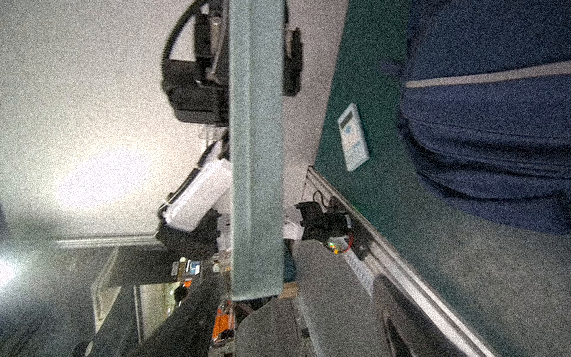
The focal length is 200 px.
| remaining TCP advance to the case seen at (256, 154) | 28 mm |
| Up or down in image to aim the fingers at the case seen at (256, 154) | up |
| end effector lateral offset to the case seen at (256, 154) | left 16 mm |
